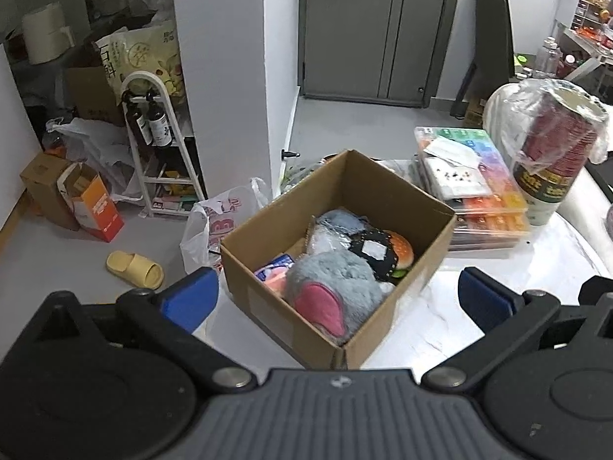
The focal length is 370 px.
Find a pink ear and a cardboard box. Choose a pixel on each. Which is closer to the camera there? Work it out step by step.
Pink ear: at (317, 304), depth ≈ 30.4 cm
Cardboard box: at (356, 184), depth ≈ 46.9 cm
Compare the depths: 30.4 < 46.9
Closer to the camera: pink ear
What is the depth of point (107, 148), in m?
1.182
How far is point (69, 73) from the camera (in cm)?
124.6
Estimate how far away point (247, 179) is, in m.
1.259
